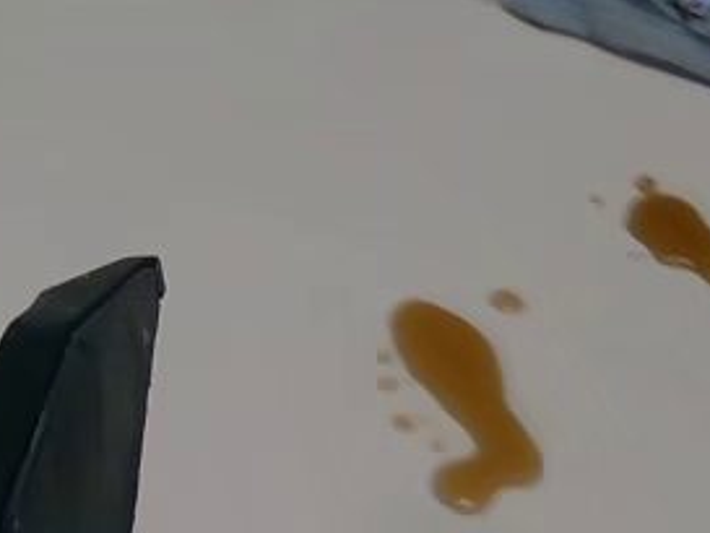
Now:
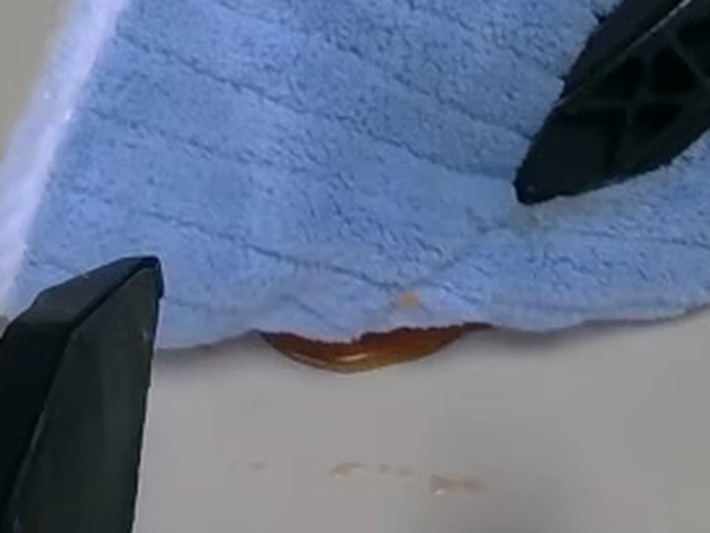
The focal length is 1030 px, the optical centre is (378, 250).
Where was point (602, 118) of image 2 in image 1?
moved
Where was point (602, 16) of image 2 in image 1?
moved
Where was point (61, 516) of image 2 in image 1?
on the gripper
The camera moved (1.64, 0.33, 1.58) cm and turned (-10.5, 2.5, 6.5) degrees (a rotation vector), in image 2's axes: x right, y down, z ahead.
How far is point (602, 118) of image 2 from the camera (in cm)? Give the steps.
Same point in image 1: it moved, so can't triangulate
Depth ≈ 20.9 cm
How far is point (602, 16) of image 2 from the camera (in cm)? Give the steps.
Same point in image 1: it moved, so can't triangulate
Depth ≈ 21.1 cm
